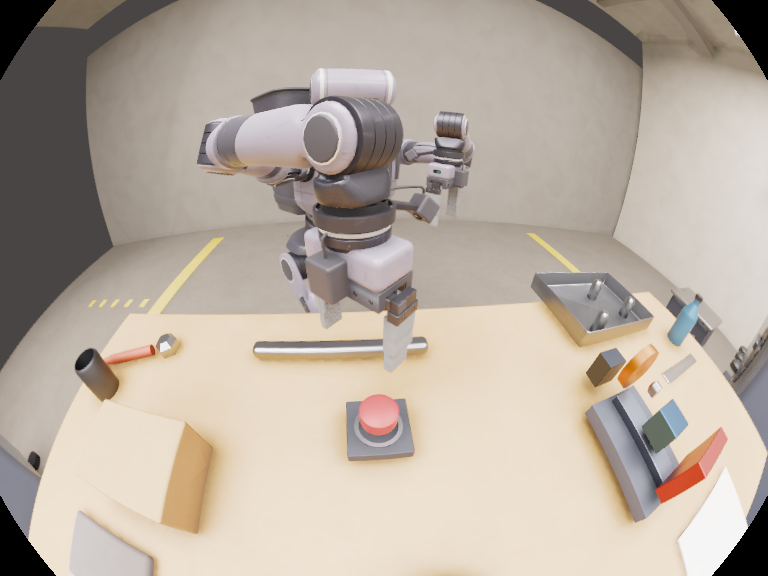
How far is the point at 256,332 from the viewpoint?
0.52 metres

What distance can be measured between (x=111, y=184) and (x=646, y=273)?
8.54m

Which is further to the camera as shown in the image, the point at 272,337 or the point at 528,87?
the point at 528,87

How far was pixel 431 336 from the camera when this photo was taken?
1.744 ft

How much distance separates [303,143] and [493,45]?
12.445 feet

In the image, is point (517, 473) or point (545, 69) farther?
point (545, 69)

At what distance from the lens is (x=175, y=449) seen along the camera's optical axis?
8.23 inches

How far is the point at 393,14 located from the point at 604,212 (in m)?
4.69

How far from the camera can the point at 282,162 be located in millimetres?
202

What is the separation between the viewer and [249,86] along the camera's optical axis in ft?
7.16

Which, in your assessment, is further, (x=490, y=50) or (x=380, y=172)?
(x=490, y=50)

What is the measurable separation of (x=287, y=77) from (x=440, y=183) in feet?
9.98

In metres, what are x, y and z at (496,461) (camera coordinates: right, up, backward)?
(0.167, -0.257, -0.306)

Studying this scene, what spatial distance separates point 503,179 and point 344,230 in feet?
12.27

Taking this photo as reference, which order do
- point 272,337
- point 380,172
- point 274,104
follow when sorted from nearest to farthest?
point 380,172
point 272,337
point 274,104

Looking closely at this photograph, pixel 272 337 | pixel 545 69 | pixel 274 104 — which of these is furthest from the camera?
pixel 545 69

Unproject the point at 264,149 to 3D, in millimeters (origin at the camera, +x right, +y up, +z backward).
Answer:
(-107, 124, -197)

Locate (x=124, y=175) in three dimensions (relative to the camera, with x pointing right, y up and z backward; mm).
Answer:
(-3985, 1728, -2347)

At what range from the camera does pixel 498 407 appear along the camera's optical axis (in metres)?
0.39

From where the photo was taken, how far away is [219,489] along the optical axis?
0.797 ft

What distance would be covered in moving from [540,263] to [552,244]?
0.82 metres

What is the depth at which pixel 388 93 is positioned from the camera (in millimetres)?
592

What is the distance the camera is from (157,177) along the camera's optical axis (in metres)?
2.54
